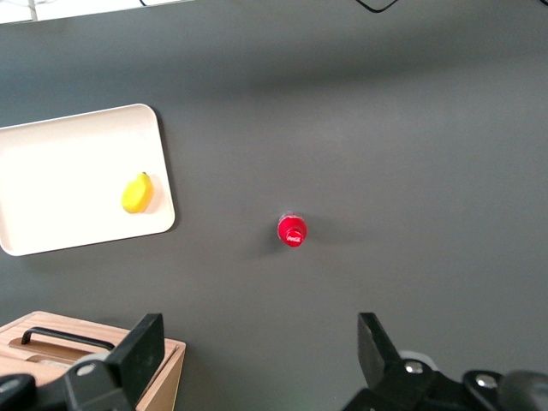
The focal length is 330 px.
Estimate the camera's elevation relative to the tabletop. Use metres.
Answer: 0.688
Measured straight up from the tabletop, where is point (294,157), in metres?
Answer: 0.000
